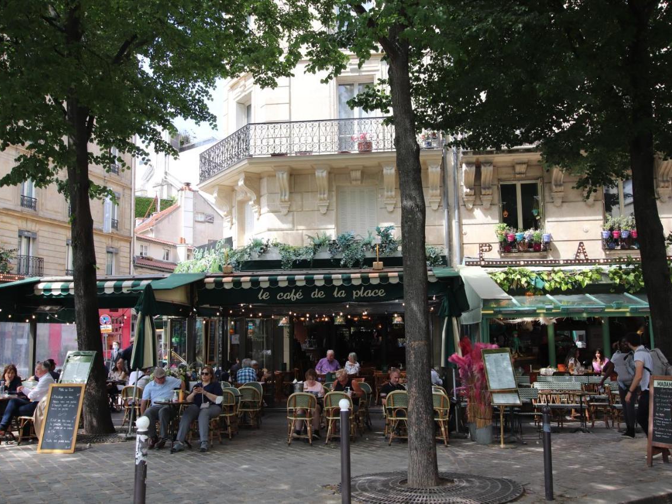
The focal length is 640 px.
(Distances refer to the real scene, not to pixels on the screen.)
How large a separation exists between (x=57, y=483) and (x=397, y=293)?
6785mm

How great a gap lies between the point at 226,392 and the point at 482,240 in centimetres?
848

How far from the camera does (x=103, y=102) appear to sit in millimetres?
10189

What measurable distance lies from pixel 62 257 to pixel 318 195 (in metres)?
16.6

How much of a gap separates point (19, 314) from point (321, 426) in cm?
680

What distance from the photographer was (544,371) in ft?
45.8

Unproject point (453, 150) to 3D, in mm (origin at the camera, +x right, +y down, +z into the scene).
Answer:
(3194, -2758, 17410)

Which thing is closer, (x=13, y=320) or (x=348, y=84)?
(x=13, y=320)

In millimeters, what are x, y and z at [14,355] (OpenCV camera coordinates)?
(-11116, 3596, 21965)

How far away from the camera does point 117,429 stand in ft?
40.0

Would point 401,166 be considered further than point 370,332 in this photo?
No

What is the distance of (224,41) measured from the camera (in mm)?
11902

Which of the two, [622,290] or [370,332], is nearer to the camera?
[622,290]

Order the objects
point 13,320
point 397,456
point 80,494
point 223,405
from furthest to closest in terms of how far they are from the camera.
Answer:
point 13,320 → point 223,405 → point 397,456 → point 80,494

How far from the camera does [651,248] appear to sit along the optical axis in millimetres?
9607

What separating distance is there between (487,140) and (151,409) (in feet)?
23.9

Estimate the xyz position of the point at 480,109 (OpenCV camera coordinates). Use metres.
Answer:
(2.39, -2.35, 10.54)

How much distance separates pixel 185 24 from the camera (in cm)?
1088

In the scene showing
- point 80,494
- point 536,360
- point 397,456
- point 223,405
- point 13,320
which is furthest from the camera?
point 536,360

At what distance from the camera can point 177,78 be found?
1252cm

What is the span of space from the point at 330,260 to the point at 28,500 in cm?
1090

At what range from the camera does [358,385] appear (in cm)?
1170

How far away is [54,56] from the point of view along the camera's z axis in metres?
9.02
